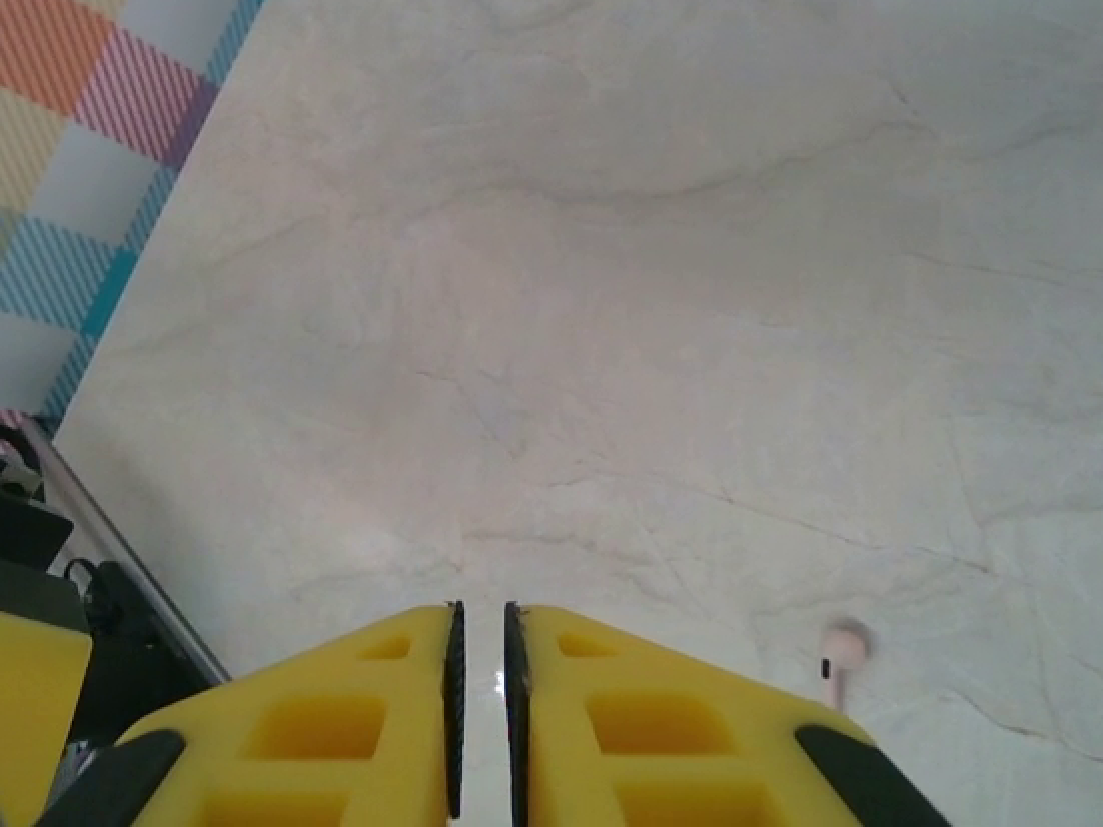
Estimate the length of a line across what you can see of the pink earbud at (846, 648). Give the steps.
Physical size ≈ 2.9 cm
Opposite edges: (846, 617), (846, 695)
Size in the image = 695 - 617 = 78 px
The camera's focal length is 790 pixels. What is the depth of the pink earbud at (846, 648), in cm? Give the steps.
Depth = focal length × physical size / size in the image = 790 × 2.9 / 78 = 29.4 cm
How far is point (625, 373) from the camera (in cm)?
38.9
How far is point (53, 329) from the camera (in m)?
0.71
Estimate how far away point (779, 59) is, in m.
0.38
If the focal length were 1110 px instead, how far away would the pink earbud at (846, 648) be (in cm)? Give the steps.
Depth = focal length × physical size / size in the image = 1110 × 2.9 / 78 = 41.3 cm
